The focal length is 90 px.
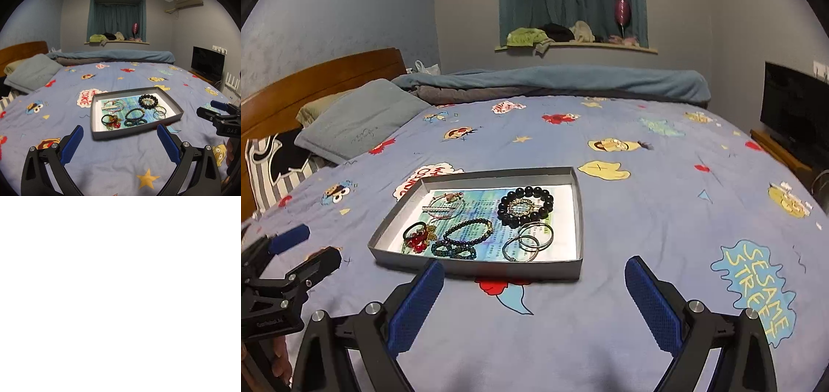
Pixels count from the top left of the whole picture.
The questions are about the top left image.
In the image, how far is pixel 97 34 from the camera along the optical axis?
207.8 cm

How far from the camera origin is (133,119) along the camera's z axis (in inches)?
11.34

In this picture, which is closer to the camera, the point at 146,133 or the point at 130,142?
the point at 130,142

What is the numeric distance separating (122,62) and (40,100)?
3.146ft

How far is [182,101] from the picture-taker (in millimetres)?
363

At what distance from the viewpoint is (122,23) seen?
6.946 feet

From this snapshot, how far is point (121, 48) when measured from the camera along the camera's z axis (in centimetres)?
204.7

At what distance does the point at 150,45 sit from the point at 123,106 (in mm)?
2358

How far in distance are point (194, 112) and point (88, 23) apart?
2.480m

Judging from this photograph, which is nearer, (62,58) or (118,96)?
(118,96)

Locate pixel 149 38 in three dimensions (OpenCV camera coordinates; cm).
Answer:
(74.2, -157.7, 193.5)

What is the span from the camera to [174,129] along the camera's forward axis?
0.241 metres

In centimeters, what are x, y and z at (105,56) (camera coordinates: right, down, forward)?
(-18.8, -52.4, 105.2)

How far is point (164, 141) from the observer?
8.6 cm

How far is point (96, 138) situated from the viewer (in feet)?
0.740

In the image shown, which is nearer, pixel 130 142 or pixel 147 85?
pixel 130 142

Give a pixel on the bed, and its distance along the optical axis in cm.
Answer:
(120, 158), 18.1 cm

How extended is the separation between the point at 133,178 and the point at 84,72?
0.799 meters
